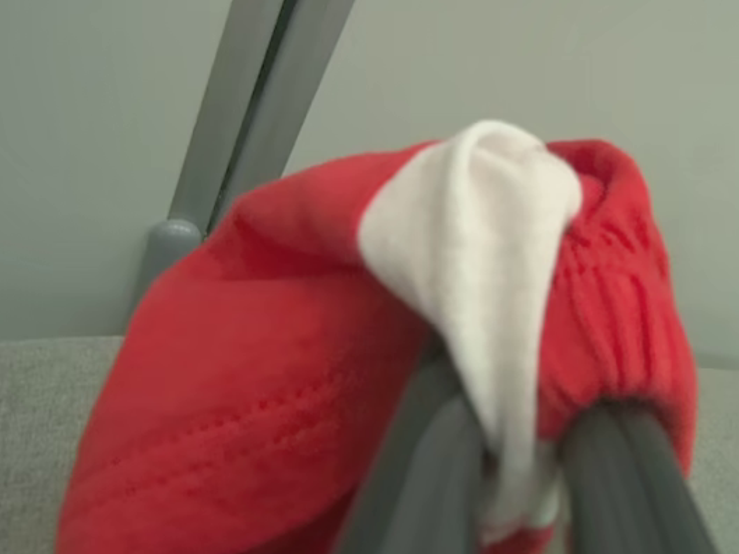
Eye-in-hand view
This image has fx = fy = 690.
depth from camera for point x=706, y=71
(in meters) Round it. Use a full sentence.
Point x=706, y=71 lies at roughly 0.60 m from the camera.
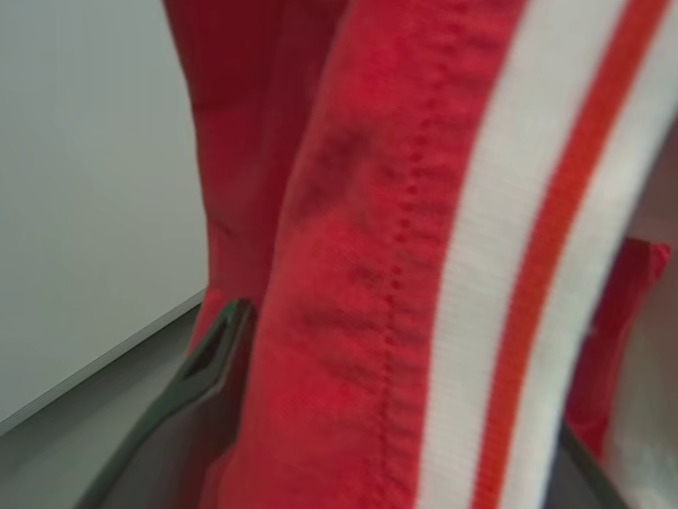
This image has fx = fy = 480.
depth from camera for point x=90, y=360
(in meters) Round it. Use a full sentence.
Point x=90, y=360 lies at roughly 0.57 m from the camera.
